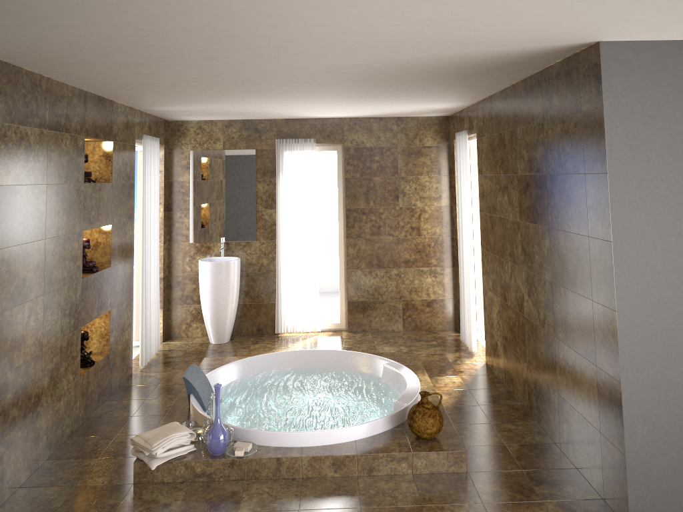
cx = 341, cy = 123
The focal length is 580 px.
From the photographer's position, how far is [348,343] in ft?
20.4

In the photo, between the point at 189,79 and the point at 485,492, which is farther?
the point at 189,79

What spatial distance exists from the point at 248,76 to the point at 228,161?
9.85 ft

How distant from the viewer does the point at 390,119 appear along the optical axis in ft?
22.6

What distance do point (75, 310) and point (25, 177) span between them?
124 cm

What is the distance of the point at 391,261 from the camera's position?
22.1 ft

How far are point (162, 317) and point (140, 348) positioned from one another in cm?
88

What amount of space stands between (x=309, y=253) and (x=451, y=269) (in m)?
1.68

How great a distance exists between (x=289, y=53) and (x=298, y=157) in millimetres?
3659

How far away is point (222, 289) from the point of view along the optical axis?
6251 mm

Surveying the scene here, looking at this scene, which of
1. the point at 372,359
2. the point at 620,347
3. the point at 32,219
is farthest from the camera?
the point at 372,359

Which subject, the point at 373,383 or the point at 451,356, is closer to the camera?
the point at 373,383

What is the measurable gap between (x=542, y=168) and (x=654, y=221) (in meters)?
0.99

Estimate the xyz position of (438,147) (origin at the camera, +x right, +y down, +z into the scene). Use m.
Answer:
(1.16, 0.29, 6.89)

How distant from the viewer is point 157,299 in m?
6.07

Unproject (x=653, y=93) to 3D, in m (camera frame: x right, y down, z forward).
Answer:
(1.68, -0.16, 3.10)

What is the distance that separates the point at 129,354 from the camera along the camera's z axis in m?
5.32

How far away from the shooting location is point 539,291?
406 centimetres

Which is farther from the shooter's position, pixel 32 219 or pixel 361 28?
pixel 32 219

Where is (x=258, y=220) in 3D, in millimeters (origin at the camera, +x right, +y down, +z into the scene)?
(-972, 1135, 6751)

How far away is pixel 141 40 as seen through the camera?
9.52 feet

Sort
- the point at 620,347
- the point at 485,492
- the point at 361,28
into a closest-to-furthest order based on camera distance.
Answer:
1. the point at 361,28
2. the point at 620,347
3. the point at 485,492

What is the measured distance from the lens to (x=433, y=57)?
11.4 feet
